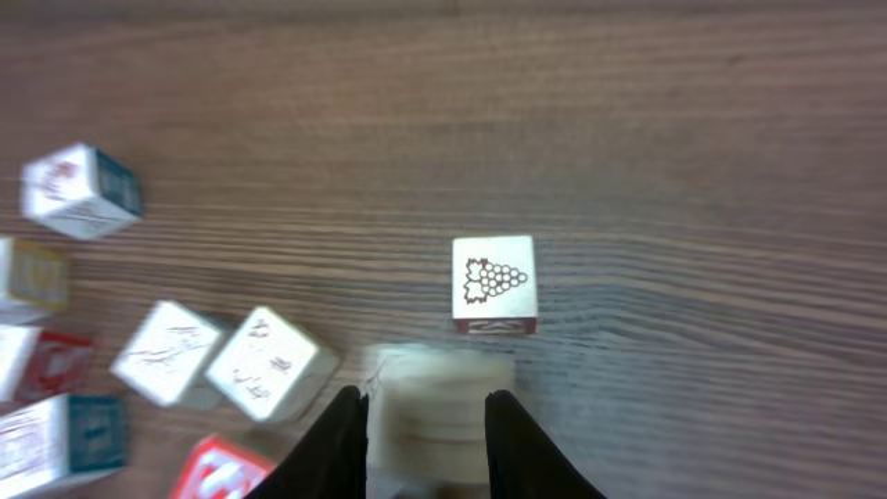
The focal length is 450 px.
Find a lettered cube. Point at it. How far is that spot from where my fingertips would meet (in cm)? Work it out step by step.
Where the fingertips would meet: at (438, 413), depth: about 9.5 cm
Lettered cube: at (81, 198), depth: about 20.2 cm
Forward = object depth - fingertip depth = 20.2 - 9.5 = 10.7 cm
Right of the fingertips: about -16.3 cm
Down from the fingertips: about -5.7 cm
Total distance = sqrt(forward^2 + right^2 + down^2) = sqrt(10.7^2 + (-16.3)^2 + (-5.7)^2) = 20.3 cm
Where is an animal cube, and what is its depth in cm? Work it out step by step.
Position in the image: (275, 365)
Edge pixels: (235, 337), (311, 400)
Size in the image = sqrt((311 - 235)^2 + (400 - 337)^2) = 99 px
Real size: about 3.7 cm
Distance from the camera = focal length * real size / size in the image = 450 * 3.7 / 99 = 16.8 cm
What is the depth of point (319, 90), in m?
0.245
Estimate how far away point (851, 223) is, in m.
0.180
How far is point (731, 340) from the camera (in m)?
0.170
